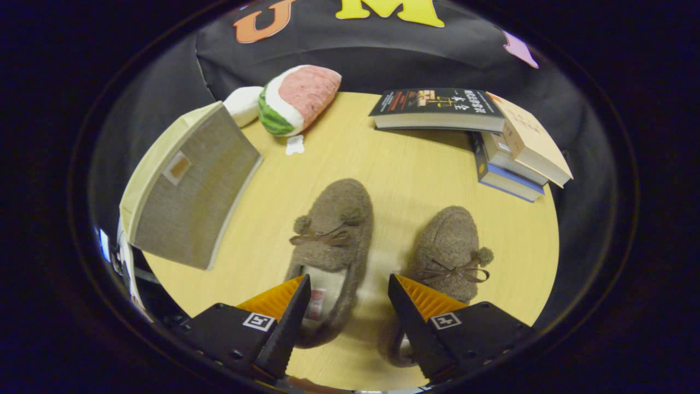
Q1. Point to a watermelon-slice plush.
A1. 298,98

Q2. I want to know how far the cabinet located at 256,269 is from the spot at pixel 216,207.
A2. No cabinet in view, so I can't say.

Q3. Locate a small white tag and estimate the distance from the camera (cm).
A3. 295,145, 33 cm

